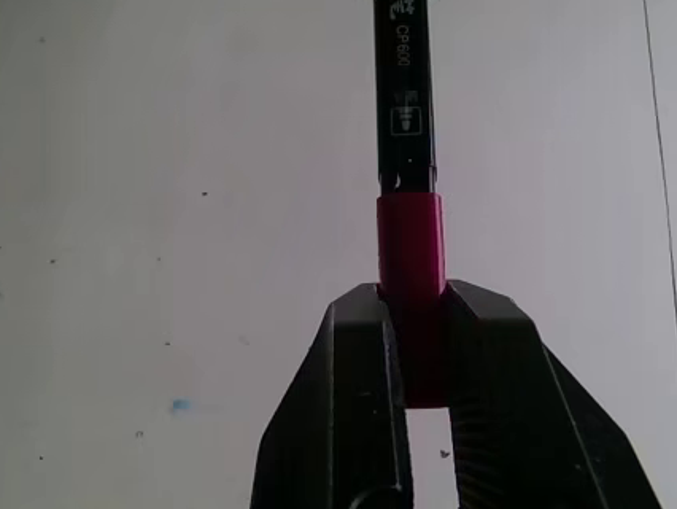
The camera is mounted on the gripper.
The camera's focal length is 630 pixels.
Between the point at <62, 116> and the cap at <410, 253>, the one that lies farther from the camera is the point at <62, 116>.
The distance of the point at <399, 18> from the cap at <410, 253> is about 4 cm.
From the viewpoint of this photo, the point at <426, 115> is 10 cm away.
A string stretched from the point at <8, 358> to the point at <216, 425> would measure 5 cm.
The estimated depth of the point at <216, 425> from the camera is 16 cm.
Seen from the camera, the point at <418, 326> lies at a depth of 9 cm.
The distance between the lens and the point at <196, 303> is 16 cm.
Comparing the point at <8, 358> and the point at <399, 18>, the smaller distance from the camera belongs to the point at <399, 18>.
